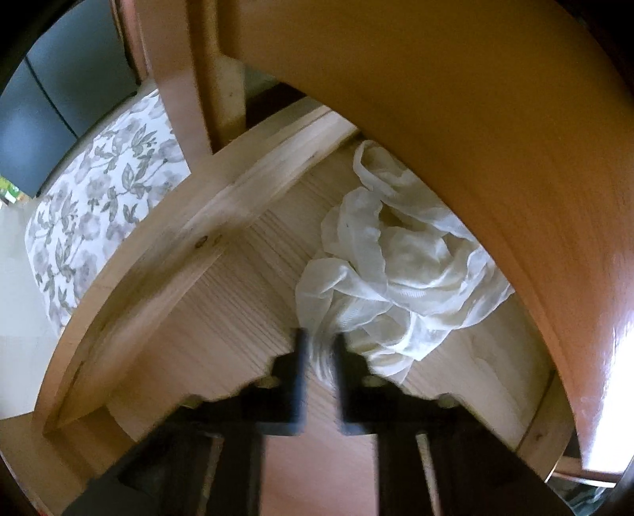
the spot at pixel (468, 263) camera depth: 122mm
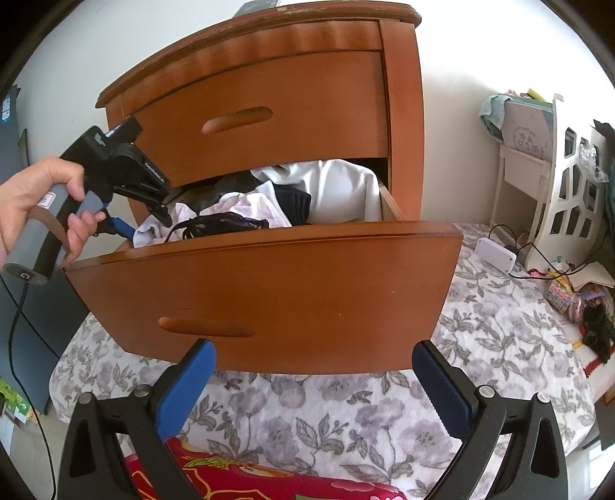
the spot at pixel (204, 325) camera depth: 180mm
